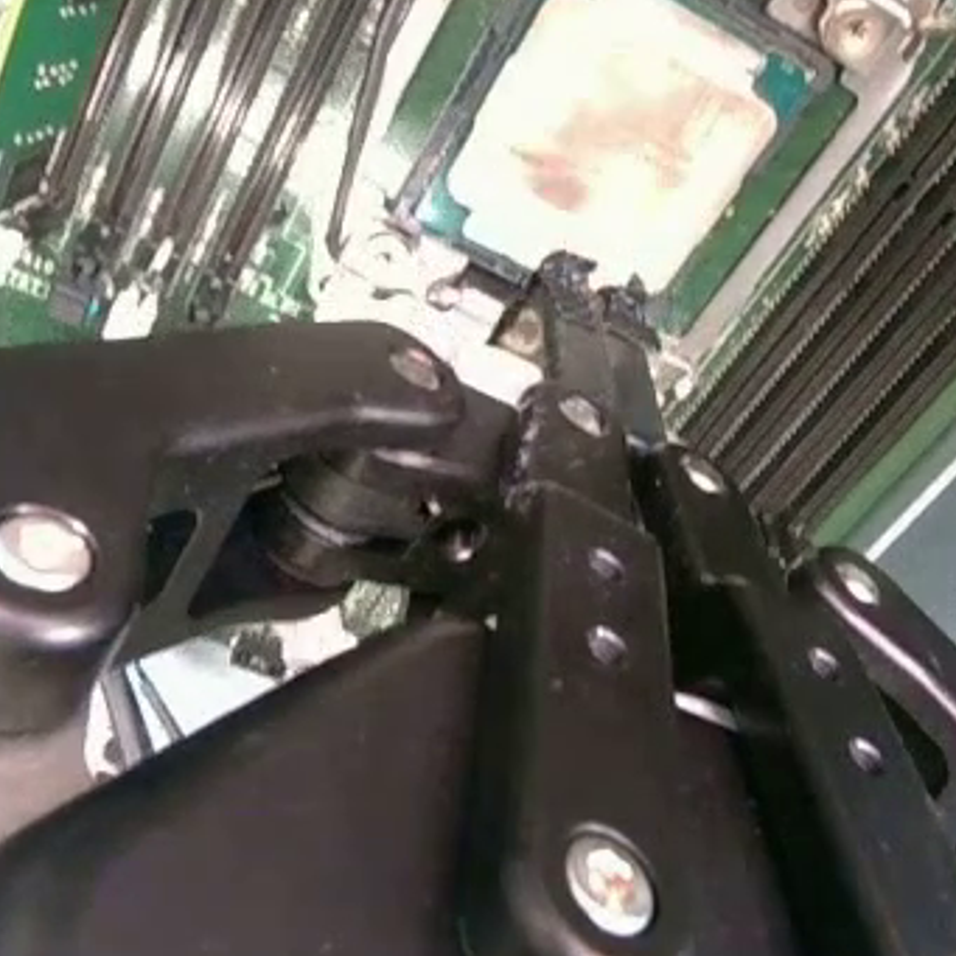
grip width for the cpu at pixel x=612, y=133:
4.3 cm
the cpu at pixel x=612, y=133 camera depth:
17.7 cm
